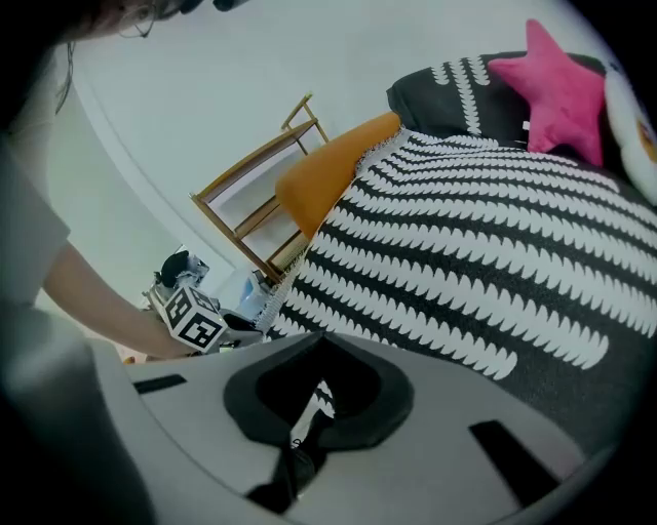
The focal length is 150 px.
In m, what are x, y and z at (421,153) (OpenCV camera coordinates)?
(0.273, -0.307, 0.357)

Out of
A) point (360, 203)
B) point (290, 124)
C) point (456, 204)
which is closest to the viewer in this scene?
point (456, 204)

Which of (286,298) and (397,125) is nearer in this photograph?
(286,298)

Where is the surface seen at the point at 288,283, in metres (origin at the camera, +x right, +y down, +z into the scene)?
(-0.086, 0.055, 0.343)

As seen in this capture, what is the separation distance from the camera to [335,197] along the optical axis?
37.0cm

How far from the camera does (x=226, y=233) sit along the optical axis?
0.586m

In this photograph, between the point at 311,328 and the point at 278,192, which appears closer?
the point at 311,328

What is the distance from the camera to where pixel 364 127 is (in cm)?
40.0

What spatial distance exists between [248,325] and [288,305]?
112mm

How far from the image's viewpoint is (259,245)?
99.5cm

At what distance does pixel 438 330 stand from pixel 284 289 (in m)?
0.299

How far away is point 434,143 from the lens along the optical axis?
0.394 meters

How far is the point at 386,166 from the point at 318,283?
0.340 m

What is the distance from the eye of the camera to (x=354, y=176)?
0.377m

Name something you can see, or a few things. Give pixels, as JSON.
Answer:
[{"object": "pink star cushion", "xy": [553, 87]}]

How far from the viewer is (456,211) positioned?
0.189m

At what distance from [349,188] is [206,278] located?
3.215 feet

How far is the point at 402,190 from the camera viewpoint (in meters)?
0.294
